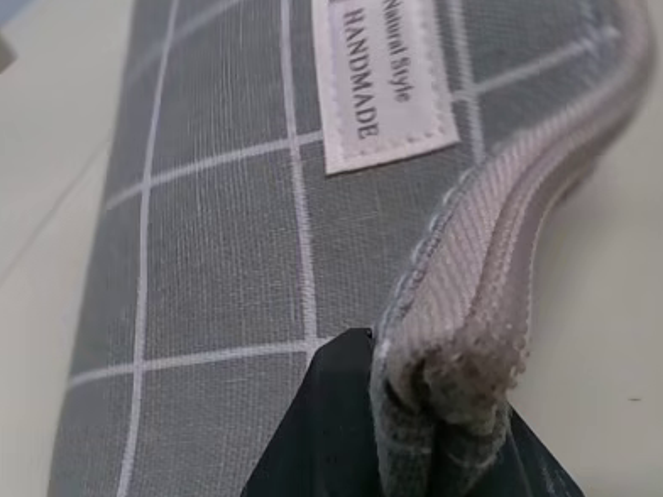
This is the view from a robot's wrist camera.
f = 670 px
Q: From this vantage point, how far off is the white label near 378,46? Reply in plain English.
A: Estimated at 12.9 cm.
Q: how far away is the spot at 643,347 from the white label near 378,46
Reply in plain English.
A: Approximately 7.2 cm.
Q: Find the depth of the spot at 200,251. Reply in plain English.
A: The depth is 13.0 cm.
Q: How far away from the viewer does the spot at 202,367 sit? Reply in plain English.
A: About 11.8 cm.
